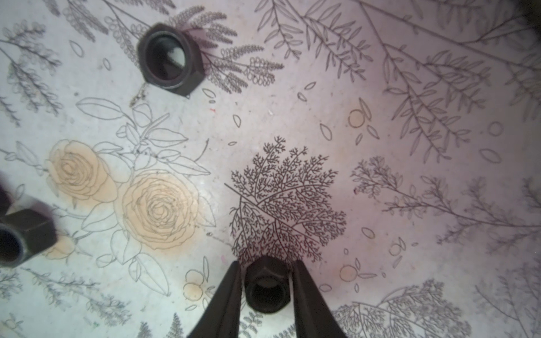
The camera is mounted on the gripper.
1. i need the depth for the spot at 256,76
8.2 cm.
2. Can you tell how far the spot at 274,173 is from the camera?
8.9 cm.
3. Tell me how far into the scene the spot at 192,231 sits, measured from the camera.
9.4 cm.
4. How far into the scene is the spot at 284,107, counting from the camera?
8.4 cm.
